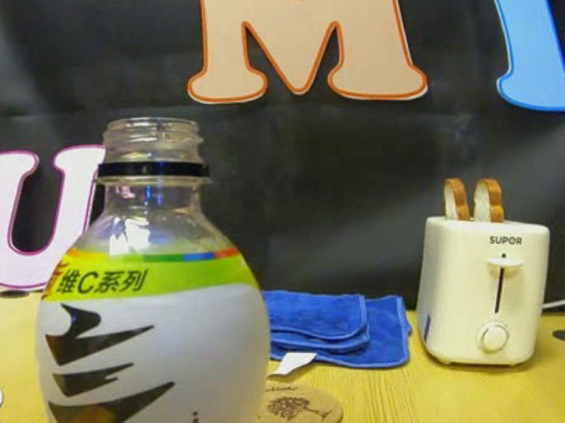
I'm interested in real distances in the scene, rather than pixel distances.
Q: Between pixel (38,109) and pixel (516,143), what's the distance? Roughly is fine. Tell me briefly.
A: Somewhere around 68 cm.
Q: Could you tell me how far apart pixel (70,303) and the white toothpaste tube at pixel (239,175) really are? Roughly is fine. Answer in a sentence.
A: This image doesn't seem to have a white toothpaste tube in it.
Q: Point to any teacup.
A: I can't see the teacup here.
Q: what depth is the folded blue towel at pixel (335,325) at
Roughly is fine. Answer in a sentence.
A: The folded blue towel at pixel (335,325) sits about 43 cm away.
Q: Point to a round brown coaster.
A: (296,411)
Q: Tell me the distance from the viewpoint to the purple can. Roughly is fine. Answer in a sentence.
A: I can't spot any purple can.
